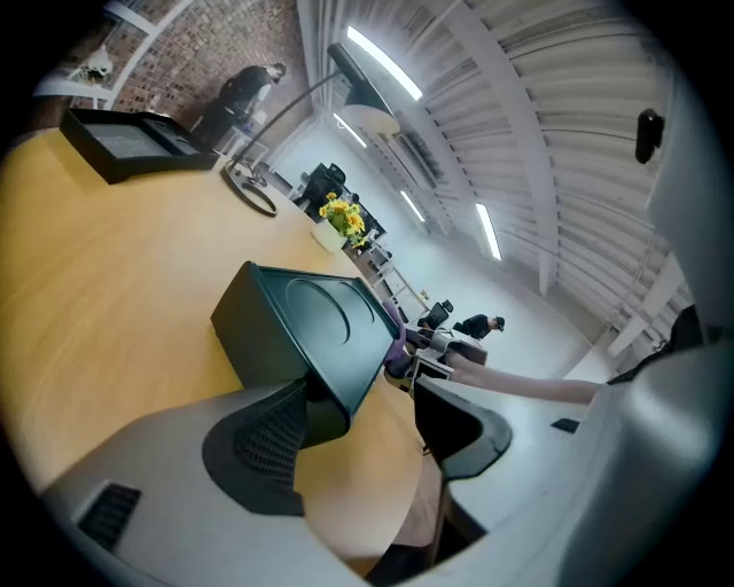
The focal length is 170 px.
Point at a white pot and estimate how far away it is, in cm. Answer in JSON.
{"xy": [325, 233], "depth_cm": 58.8}
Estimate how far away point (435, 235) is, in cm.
510.3
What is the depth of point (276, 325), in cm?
11.5
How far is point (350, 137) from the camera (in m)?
3.741
